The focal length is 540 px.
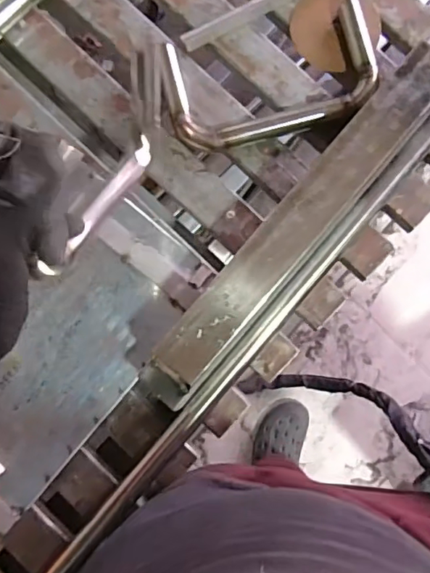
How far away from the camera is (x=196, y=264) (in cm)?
58.8

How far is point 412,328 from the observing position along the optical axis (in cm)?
140.9

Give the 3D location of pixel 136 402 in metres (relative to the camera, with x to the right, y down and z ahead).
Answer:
(-0.078, 0.123, 0.584)

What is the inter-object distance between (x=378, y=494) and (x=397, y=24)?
0.515 meters

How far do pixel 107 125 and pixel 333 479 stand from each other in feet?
3.694

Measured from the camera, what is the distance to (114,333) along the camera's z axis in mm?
596

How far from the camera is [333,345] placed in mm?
1425

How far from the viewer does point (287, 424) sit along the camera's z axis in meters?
1.360

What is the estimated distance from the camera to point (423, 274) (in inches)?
55.70

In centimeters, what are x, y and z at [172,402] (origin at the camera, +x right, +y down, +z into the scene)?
(-3.8, 11.4, 54.0)

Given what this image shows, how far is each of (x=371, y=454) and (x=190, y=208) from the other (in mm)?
1039

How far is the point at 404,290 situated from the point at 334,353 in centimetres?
25.3

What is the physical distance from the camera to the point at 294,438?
1.368m

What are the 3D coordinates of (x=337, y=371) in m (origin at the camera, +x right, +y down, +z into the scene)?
(0.333, 0.229, 1.420)

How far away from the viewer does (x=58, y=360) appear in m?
0.597

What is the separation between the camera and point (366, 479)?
1.374 metres
